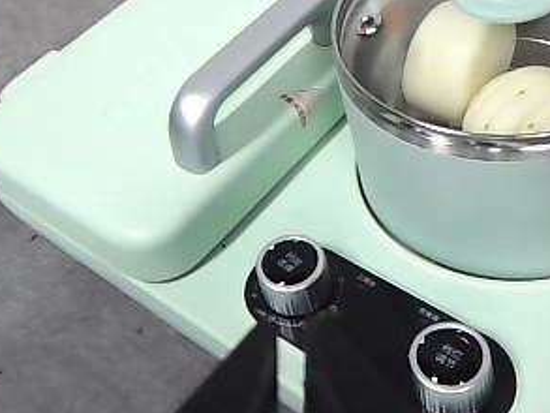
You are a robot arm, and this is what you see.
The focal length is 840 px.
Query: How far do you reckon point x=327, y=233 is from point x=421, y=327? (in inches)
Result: About 2.8 inches
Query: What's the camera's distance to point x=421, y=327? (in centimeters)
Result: About 37.4 centimeters
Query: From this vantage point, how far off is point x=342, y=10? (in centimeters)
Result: About 39.3 centimeters
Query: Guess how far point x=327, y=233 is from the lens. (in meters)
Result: About 0.421 meters
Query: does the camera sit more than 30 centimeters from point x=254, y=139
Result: Yes
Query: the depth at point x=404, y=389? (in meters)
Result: About 0.358 meters
